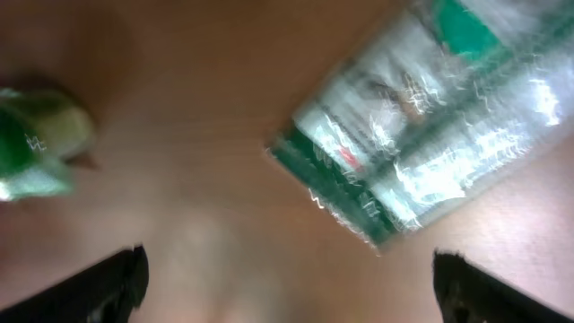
<question>can u tell if the green packet seen at (443, 104) is left or right of gripper</question>
<answer>Right</answer>
<question>Up or down, going by the wrist camera, to point the end effector at the green packet seen at (443, 104)?</question>
<answer>Up</answer>
<question>What's the approach distance from the fingertips to the green packet seen at (443, 104)?</question>
<answer>0.137 m</answer>
